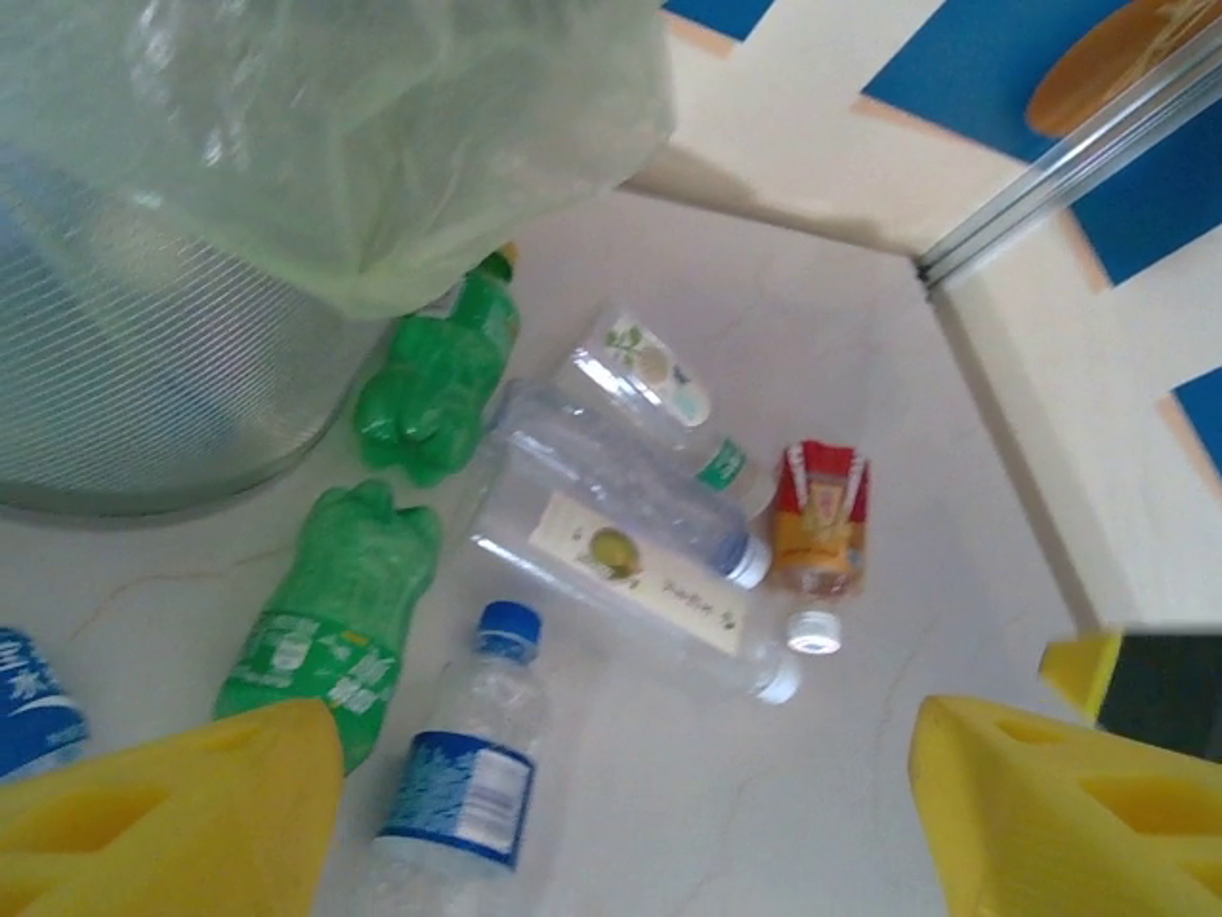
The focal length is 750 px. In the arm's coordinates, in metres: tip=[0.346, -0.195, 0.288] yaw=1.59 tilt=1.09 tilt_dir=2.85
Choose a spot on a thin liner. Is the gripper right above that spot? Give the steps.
Thin liner: at (382, 153)
Spot straight below the gripper: (276, 863)
Offset right in the image ≈ -0.043 m, ignoring height (the point only appears right of the landing spot because of the viewpoint)
Offset up in the image ≈ 0.111 m
Image right, in the arm's axes = (cos(yaw), sin(yaw)) = (cos(1.59), sin(1.59)) = (-0.019, 1.000)
Image up, in the arm's axes = (-sin(yaw), cos(yaw)) = (-1.000, -0.019)
Move = offset right · image right + offset up · image up = -0.043 · (-0.019, 1.000) + 0.111 · (-1.000, -0.019) = (-0.110, -0.045) m
Target = tip + move = (0.346, -0.195) + (-0.110, -0.045) = (0.236, -0.240) m
Length of the move = √((-0.110)² + (-0.045)²) = 0.119 m
Lined up (within 0.02 m)? 0.119 ≥ 0.02, so no
